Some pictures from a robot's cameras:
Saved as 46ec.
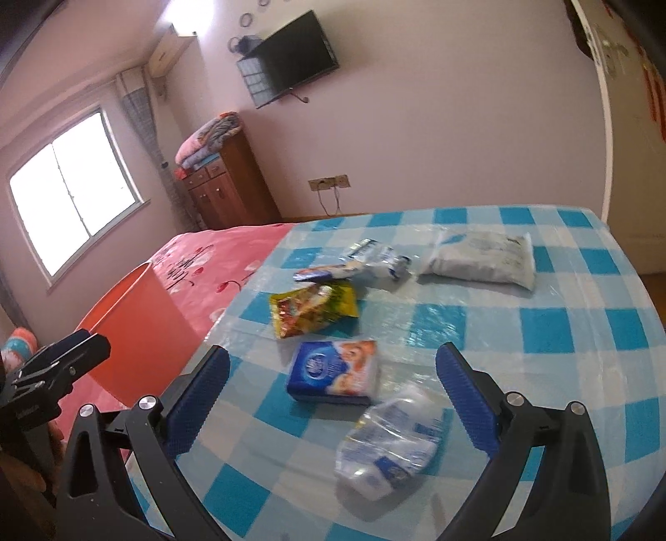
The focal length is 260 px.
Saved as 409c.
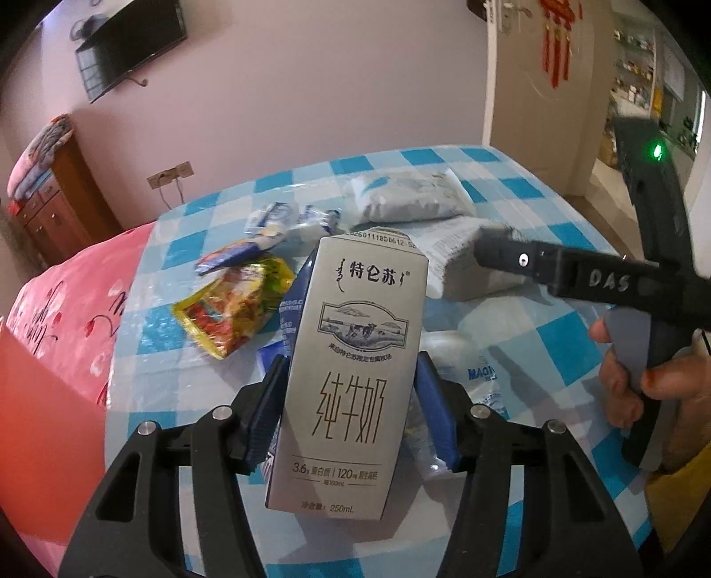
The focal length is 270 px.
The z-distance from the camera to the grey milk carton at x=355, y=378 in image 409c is 10.4 cm.
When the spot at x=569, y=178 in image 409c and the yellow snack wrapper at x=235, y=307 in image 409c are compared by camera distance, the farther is the spot at x=569, y=178 in image 409c.
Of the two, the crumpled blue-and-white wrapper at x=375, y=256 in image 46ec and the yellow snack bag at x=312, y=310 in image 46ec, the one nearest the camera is the yellow snack bag.
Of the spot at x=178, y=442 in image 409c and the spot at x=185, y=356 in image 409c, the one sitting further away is the spot at x=185, y=356 in image 409c.
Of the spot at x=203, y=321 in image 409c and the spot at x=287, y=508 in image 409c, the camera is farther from the spot at x=203, y=321 in image 409c.
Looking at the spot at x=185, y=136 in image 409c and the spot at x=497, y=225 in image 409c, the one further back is the spot at x=185, y=136 in image 409c.
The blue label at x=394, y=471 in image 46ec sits 12.2 cm from the camera.
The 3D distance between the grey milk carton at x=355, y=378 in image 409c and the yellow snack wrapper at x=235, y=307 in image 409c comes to 11.8 cm.
